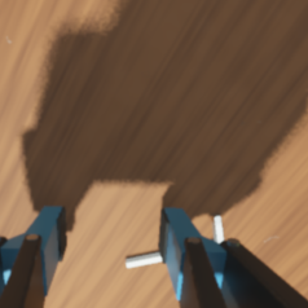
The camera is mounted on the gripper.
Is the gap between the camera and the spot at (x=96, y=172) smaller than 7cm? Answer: no
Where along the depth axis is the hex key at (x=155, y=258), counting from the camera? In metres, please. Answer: 0.164m
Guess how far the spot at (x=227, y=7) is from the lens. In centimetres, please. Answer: 14.7cm
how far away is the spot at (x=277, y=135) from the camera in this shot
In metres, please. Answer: 0.162m
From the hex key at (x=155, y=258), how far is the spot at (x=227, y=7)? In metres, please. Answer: 0.124m
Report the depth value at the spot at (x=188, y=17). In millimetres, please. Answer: 146mm
